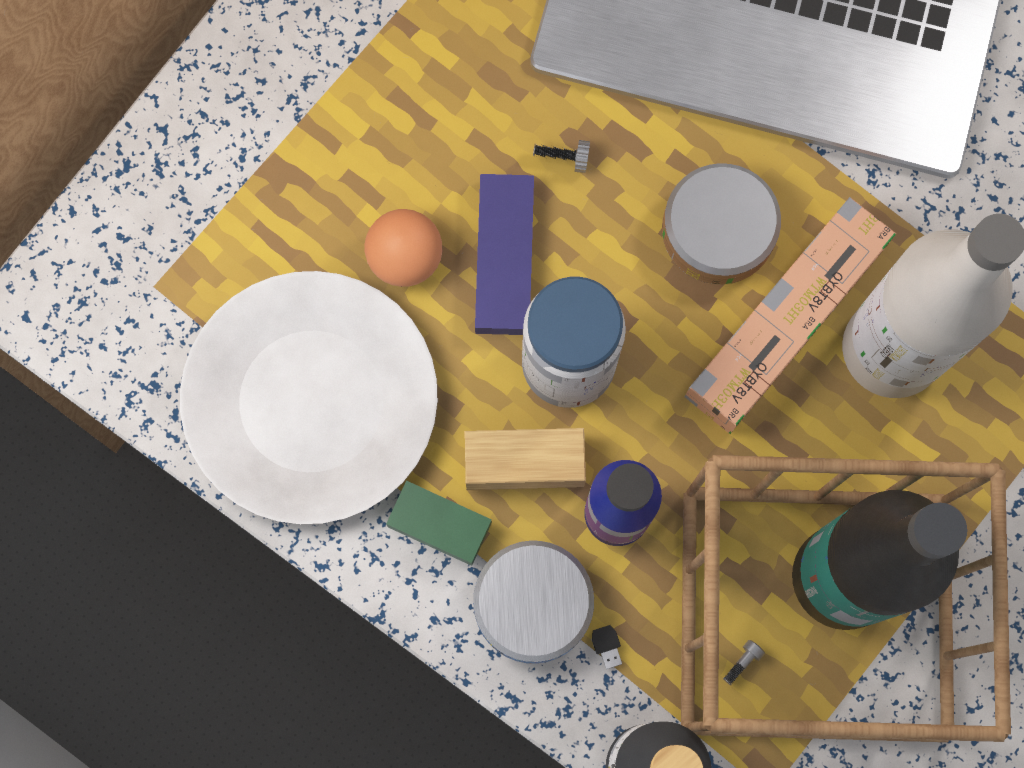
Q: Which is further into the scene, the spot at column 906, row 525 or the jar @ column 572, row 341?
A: The jar @ column 572, row 341
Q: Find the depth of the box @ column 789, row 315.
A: 1.34 m
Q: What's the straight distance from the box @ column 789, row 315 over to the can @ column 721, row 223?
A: 0.08 m
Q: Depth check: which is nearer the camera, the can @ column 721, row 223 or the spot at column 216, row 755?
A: The can @ column 721, row 223
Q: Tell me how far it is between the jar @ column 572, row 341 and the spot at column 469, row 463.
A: 0.14 m
